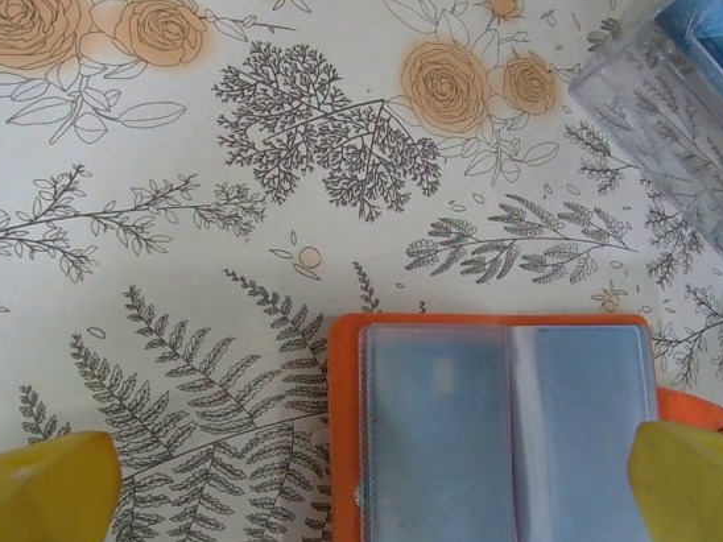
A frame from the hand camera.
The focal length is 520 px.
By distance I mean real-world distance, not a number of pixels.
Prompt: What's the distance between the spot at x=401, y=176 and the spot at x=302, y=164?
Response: ~3.7 cm

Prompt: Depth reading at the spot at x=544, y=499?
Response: About 17.7 cm from the camera.

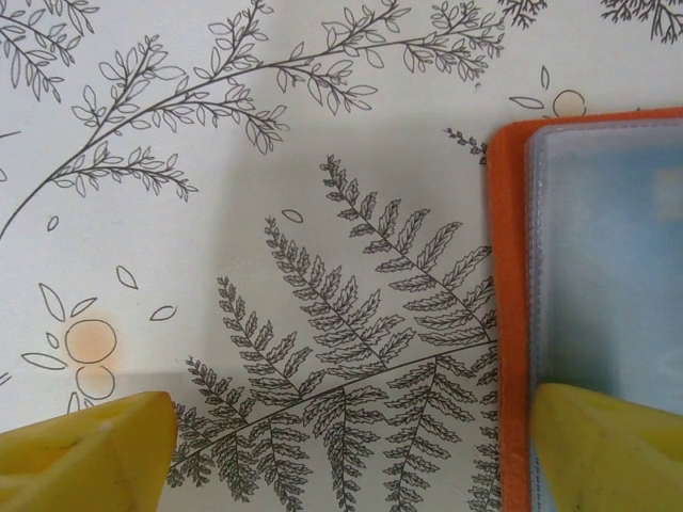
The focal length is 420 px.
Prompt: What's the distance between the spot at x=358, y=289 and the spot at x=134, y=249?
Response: ~5.4 cm

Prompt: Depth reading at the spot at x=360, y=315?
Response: About 9.8 cm from the camera.

